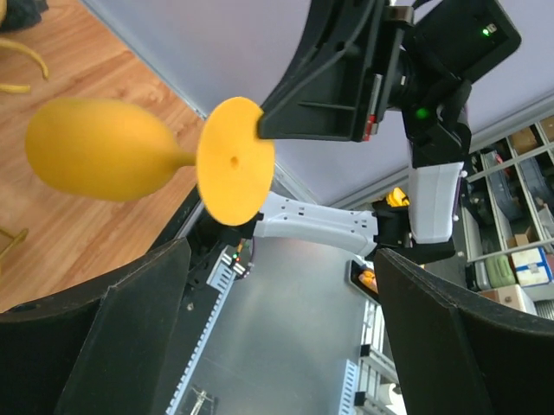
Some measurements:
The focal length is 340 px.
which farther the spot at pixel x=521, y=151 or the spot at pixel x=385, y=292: The spot at pixel x=521, y=151
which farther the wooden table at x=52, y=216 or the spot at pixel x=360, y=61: The wooden table at x=52, y=216
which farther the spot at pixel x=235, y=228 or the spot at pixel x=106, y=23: The spot at pixel x=106, y=23
